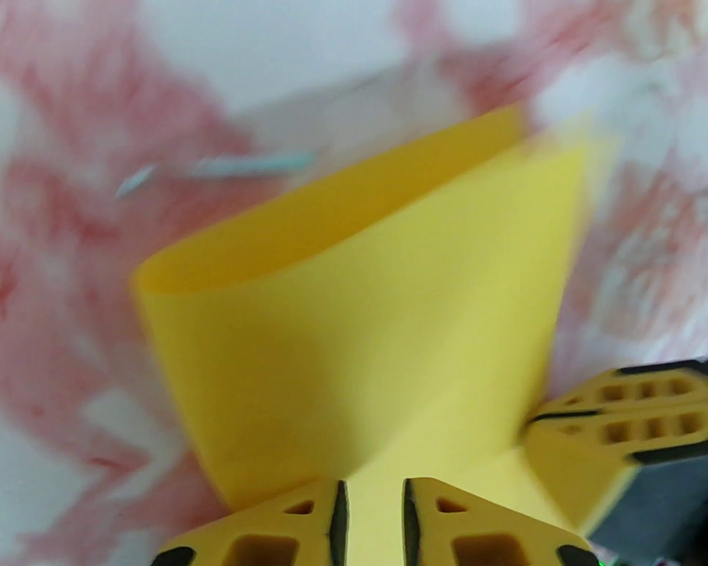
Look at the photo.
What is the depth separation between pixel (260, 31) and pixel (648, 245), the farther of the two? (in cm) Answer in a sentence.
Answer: The depth of pixel (648, 245) exceeds that of pixel (260, 31) by 12cm.
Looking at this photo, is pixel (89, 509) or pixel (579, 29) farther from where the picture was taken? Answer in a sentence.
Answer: Checking pixel (89, 509) against pixel (579, 29), the farther from the camera turns out to be pixel (579, 29).
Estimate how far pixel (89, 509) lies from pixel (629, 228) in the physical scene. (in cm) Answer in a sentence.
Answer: Between pixel (629, 228) and pixel (89, 509), the distance is 19cm.
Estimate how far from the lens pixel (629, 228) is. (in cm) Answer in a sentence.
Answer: Pixel (629, 228) is at a depth of 17cm.
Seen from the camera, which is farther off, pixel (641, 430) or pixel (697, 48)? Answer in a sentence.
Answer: Of pixel (641, 430) and pixel (697, 48), the more remote from the camera is pixel (697, 48).
